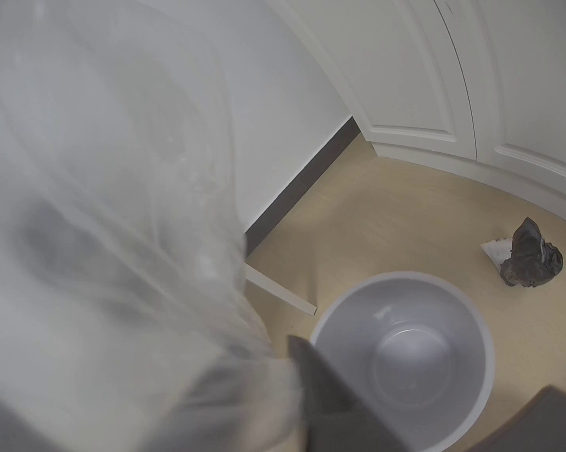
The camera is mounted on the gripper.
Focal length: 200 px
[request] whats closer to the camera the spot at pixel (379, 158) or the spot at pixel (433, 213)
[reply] the spot at pixel (433, 213)
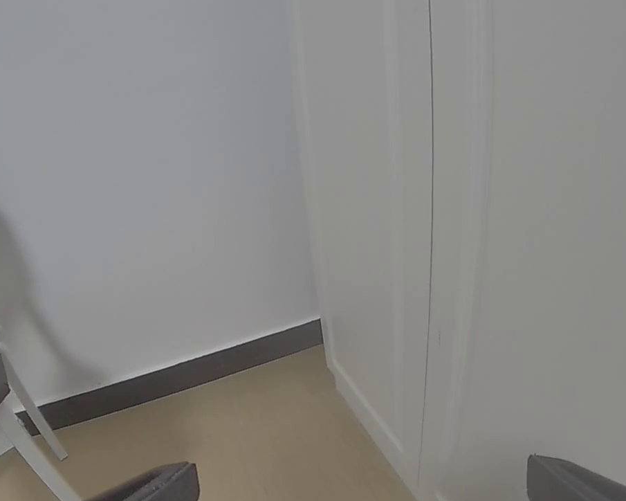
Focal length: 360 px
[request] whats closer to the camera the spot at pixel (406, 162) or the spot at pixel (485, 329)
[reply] the spot at pixel (485, 329)
